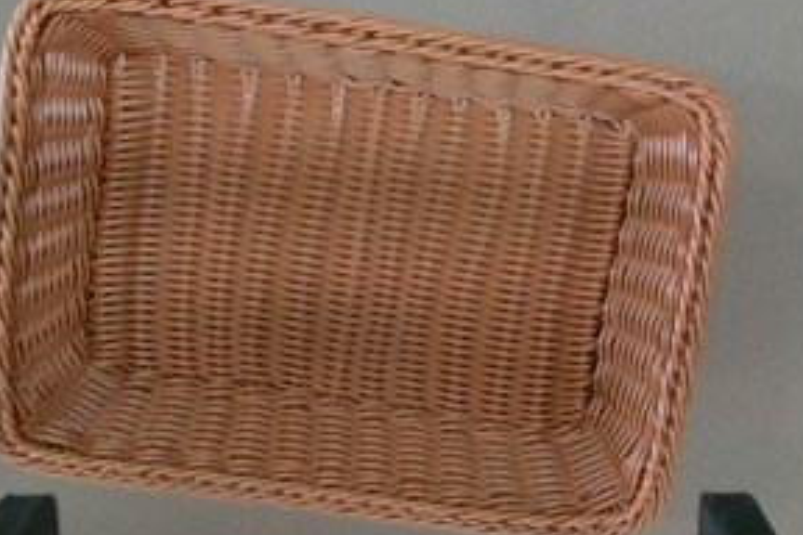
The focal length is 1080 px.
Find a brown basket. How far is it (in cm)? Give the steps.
Position in the image: (338, 263)
Opposite edges: (310, 505), (380, 19)
Apparent span = √((380 - 310)² + (505 - 19)²) = 491 px
Real span ≈ 24.1 cm
Depth = focal length · real span / apparent span = 1080 · 24.1 / 491 = 53.0 cm
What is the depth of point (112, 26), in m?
0.517
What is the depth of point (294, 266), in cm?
57.5
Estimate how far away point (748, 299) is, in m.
0.589
